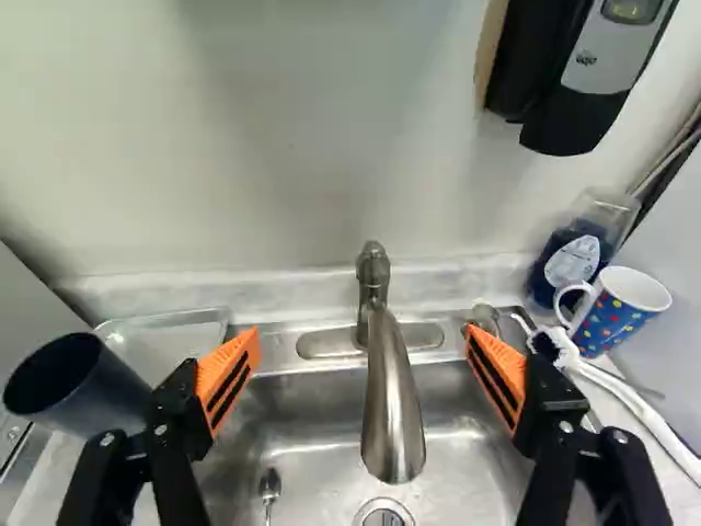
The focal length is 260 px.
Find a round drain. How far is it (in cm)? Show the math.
Location: (378, 512)
Edge pixels: (358, 511), (408, 511)
Size in pixels = 408 - 358 = 50 px
Actual size ≈ 8.7 cm
Distance from the camera = focal length · actual size / size in pixels = 260 · 8.7 / 50 = 45.2 cm
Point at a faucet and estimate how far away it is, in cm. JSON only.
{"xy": [392, 443], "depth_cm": 19.2}
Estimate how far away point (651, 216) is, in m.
0.394
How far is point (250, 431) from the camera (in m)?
0.466
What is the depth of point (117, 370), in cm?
27.9
